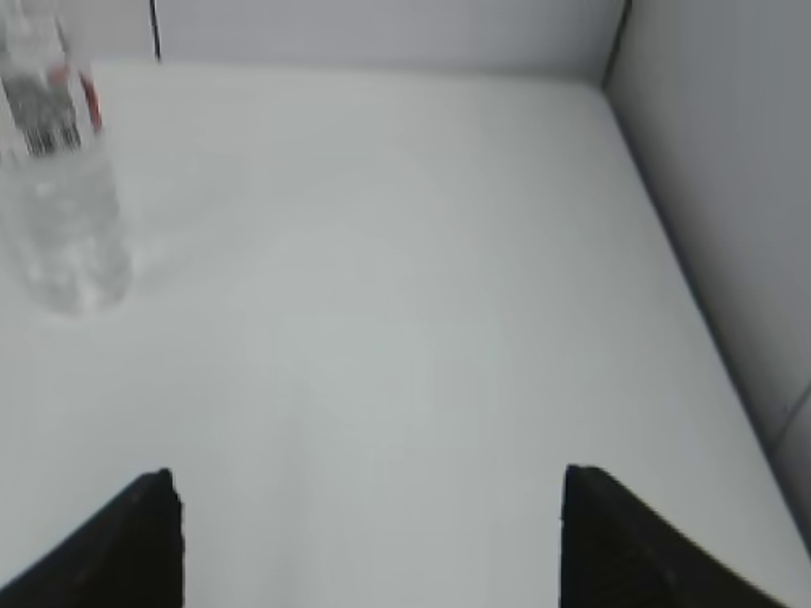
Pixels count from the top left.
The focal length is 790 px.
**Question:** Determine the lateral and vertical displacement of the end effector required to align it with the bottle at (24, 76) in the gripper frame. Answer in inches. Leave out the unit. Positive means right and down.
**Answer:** [-6.0, -1.5]

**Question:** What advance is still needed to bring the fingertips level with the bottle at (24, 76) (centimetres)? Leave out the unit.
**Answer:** 29.2

